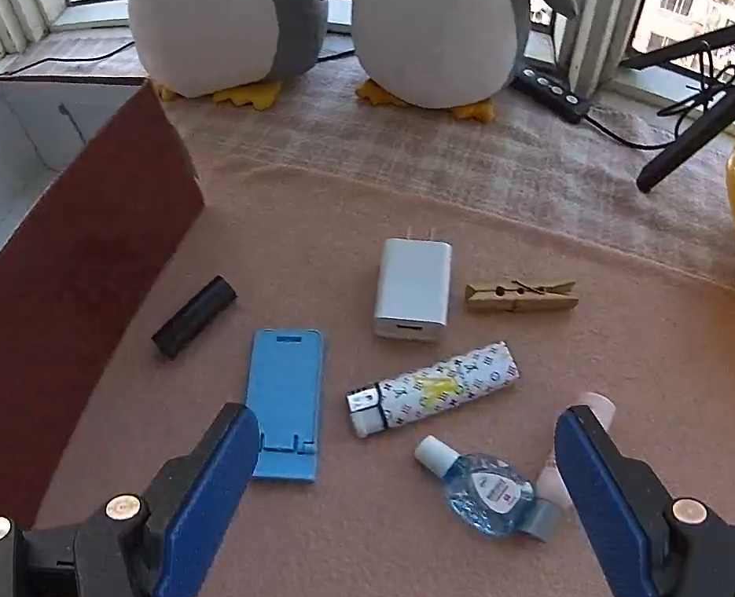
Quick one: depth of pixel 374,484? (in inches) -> roughly 8.4 inches
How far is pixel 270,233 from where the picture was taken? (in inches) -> roughly 11.4 inches
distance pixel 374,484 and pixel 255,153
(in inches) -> roughly 9.3 inches
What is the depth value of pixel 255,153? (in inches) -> roughly 12.9 inches
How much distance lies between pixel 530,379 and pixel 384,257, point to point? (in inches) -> roughly 3.8 inches
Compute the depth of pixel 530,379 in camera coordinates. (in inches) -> roughly 9.1 inches
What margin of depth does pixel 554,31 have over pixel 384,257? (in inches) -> roughly 3.9 inches
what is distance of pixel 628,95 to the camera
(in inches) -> roughly 13.4 inches
